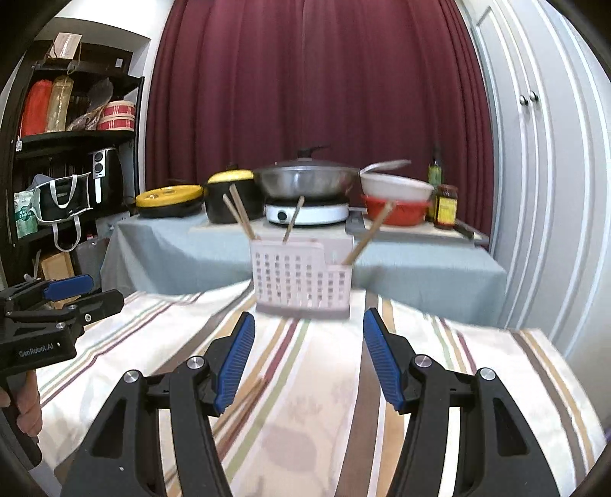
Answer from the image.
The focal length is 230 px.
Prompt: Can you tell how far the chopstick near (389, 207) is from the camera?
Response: I'd say 31.0 centimetres.

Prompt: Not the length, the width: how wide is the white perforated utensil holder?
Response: 18.2 centimetres wide.

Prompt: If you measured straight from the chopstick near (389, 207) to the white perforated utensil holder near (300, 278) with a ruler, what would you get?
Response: Somewhere around 19.6 centimetres.

